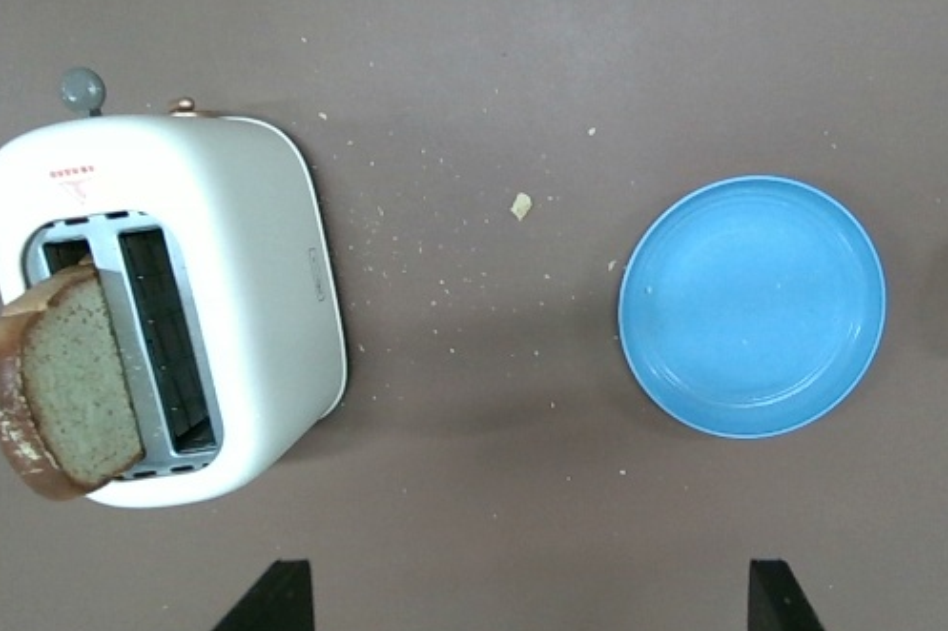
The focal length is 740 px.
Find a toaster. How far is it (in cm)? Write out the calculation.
Location: (189, 206)
Opposite edges: (126, 117), (220, 494)
Size in the image = sqrt((220 - 126)^2 + (494 - 117)^2) = 389 px
True size: about 21.4 cm
Depth = focal length * true size / size in the image = 740 * 21.4 / 389 = 40.7 cm
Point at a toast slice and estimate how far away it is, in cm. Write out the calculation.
Location: (50, 368)
Opposite edges: (27, 292), (83, 492)
Size in the image = sqrt((83 - 27)^2 + (492 - 292)^2) = 208 px
True size: about 10.3 cm
Depth = focal length * true size / size in the image = 740 * 10.3 / 208 = 36.6 cm
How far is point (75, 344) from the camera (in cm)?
37.6
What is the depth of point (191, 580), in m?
0.607
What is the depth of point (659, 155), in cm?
54.7
